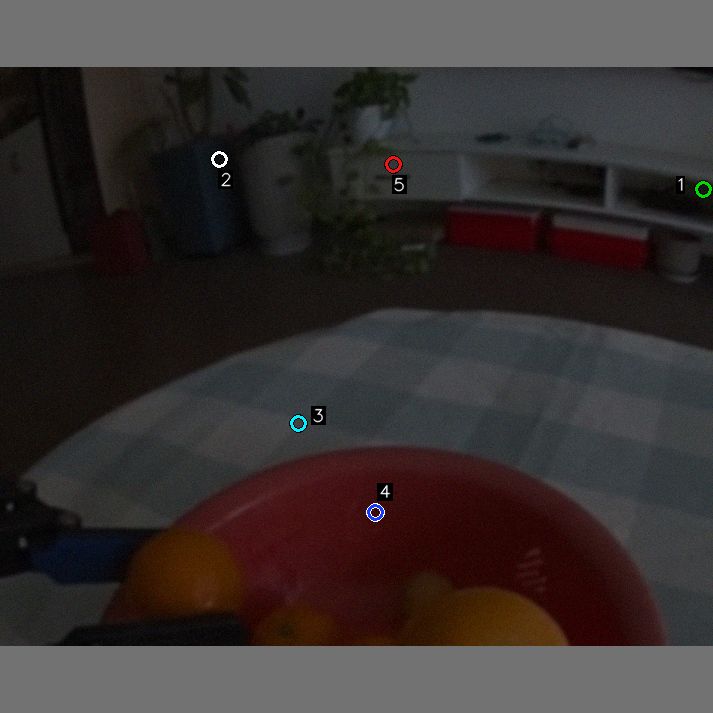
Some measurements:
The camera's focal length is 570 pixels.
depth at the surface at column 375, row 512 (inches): 9.5
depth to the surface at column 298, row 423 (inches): 14.8
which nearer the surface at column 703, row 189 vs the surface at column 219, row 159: surface at column 703, row 189
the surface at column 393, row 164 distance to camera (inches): 77.5
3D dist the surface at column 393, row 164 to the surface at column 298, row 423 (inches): 69.3
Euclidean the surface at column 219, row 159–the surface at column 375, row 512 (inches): 94.3
